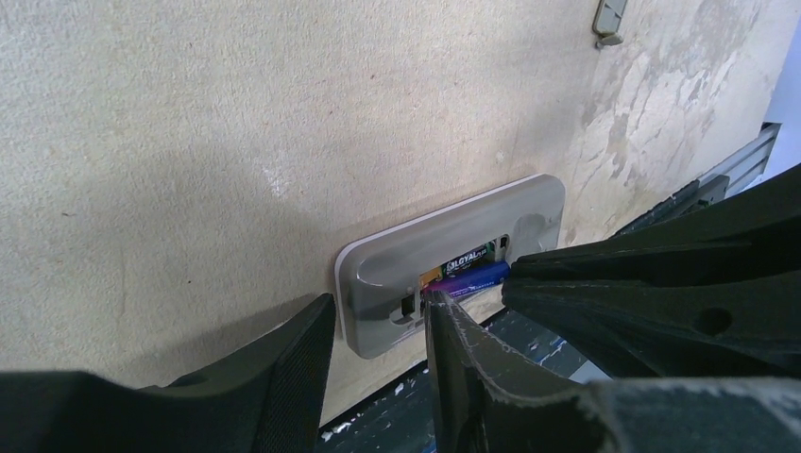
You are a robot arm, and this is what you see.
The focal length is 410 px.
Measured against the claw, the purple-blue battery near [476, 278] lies right.
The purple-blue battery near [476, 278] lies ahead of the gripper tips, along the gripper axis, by 0.8 in.
